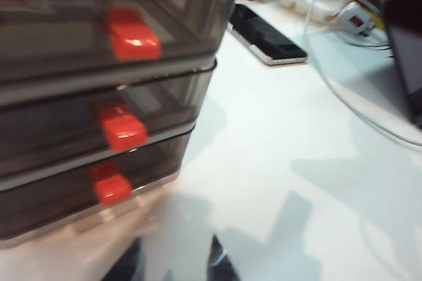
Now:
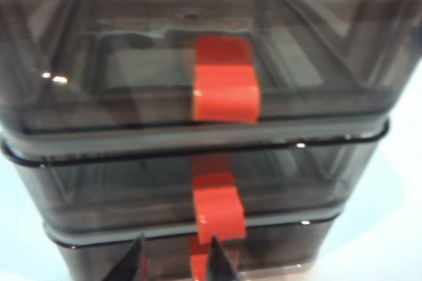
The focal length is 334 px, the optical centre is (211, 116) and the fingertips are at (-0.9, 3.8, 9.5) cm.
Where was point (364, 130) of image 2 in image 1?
[203, 65]
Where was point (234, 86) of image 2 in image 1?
[142, 37]
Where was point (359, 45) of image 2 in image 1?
[193, 13]
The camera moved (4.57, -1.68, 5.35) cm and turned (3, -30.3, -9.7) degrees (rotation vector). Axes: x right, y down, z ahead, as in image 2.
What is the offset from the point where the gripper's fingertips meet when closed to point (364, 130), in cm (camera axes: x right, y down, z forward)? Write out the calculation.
In image 1: (203, 65)
Lens distortion: small
Corrected for the turn = (203, 65) rotated by (-3, 30.3, 9.7) degrees = (403, 93)
Disparity in x = 403 - 364 = 39 px
Pixels from centre = 403 - 211 = 192 px
Depth = (focal length * move right - pixels from centre * move ahead) / disparity = (334 * 4.57 - 192 * 5.35) / 39 = (1526.38 - 1027.2) / 39 = 499.18 / 39 = 12.8 cm
Right of the camera = (x - centre x) * depth / focal length = (364 - 211) * 12.8 / 334 = 5.9 cm
Down from the camera = (y - centre y) * depth / focal length = (130 - 116) * 12.8 / 334 = 0.5 cm
From the fingertips = (right, down, depth) - fingertips = (5.9, 0.5, 12.8) - (-0.9, 3.8, 9.5) = (6.8, -3.3, 3.3) cm
Between the fingers? no
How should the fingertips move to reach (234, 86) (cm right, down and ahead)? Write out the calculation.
In image 1: (142, 37)
Lens distortion: small
Corrected for the turn = (142, 37) rotated by (-3, 30.3, 9.7) degrees = (336, 57)
Disparity in x = 336 - 234 = 102 px
Pixels from centre = 336 - 211 = 125 px
Depth = (focal length * move right - pixels from centre * move ahead) / disparity = (334 * 4.57 - 125 * 5.35) / 102 = (1526.38 - 668.75) / 102 = 857.63 / 102 = 8.4 cm
Right of the camera = (x - centre x) * depth / focal length = (234 - 211) * 8.4 / 334 = 0.6 cm
Down from the camera = (y - centre y) * depth / focal length = (86 - 116) * 8.4 / 334 = -0.8 cm
From the fingertips = (right, down, depth) - fingertips = (0.6, -0.8, 8.4) - (-0.9, 3.8, 9.5) = (1.5, -4.6, -1.1) cm
Between the fingers? no
